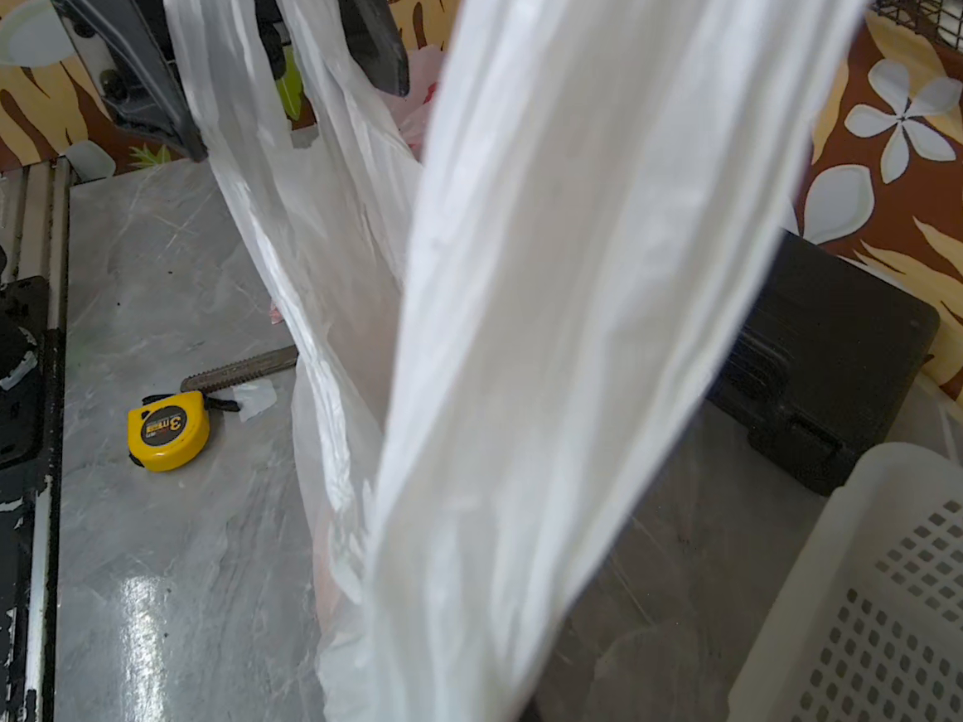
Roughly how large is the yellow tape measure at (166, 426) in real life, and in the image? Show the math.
Actual span ≈ 5.6 cm
Edges: (160, 399), (177, 467)
Apparent span = √((177 - 160)² + (467 - 399)²) = 70 px
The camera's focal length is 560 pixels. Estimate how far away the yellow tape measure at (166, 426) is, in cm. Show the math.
Depth = focal length · actual span / apparent span = 560 · 5.6 / 70 = 44.8 cm
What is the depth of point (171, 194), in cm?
66.7
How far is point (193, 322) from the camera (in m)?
0.55
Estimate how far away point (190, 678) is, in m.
0.36
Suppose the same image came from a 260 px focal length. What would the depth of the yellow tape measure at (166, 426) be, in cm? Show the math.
Depth = focal length · actual span / apparent span = 260 · 5.6 / 70 = 20.8 cm
